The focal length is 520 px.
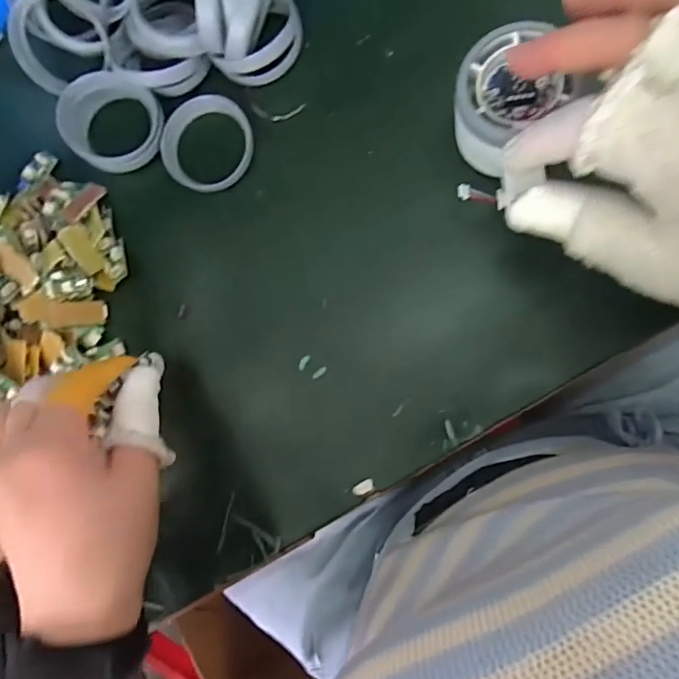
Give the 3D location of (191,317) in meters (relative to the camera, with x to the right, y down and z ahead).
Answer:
(-0.094, -0.014, 0.326)

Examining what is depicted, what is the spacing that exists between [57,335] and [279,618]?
0.316 m

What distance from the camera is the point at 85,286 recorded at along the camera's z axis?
333 mm

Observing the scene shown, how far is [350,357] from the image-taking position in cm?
30.6

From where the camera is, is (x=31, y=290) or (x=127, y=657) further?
(x=31, y=290)

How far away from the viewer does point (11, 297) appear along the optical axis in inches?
13.27

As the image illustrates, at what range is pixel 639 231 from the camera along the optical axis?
19.3 centimetres

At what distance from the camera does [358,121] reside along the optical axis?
318 mm

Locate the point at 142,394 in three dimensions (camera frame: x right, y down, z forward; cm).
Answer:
(-10.5, 2.9, 27.6)

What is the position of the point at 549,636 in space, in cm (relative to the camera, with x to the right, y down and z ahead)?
(6.8, 9.7, 16.8)

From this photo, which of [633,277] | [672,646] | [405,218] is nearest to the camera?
[672,646]

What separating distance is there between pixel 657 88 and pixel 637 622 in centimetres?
17.3

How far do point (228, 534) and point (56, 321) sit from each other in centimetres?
17.6

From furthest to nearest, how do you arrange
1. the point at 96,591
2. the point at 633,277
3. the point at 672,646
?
1. the point at 96,591
2. the point at 633,277
3. the point at 672,646

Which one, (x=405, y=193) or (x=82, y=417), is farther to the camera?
(x=405, y=193)

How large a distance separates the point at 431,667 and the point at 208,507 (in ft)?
0.601

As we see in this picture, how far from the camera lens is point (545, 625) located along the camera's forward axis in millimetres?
171

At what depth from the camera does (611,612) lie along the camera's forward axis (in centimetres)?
16.3

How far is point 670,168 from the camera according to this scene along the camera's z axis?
0.170 meters

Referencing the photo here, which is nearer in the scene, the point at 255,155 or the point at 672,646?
the point at 672,646

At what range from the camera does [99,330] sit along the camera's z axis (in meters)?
0.337

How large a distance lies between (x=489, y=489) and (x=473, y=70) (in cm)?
23.3

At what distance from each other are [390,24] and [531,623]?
32.9 centimetres
